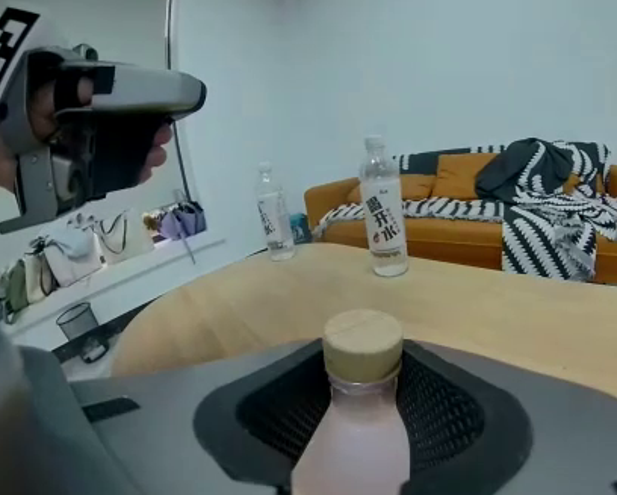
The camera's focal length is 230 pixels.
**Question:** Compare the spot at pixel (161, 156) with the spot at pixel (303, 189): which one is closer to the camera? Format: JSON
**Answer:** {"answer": "spot at pixel (161, 156)"}

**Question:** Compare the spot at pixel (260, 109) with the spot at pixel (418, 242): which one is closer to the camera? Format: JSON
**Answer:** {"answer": "spot at pixel (418, 242)"}

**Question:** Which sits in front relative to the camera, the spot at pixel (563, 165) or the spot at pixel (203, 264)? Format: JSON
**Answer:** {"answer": "spot at pixel (563, 165)"}

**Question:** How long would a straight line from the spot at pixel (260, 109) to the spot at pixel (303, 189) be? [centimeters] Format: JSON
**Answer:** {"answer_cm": 82}

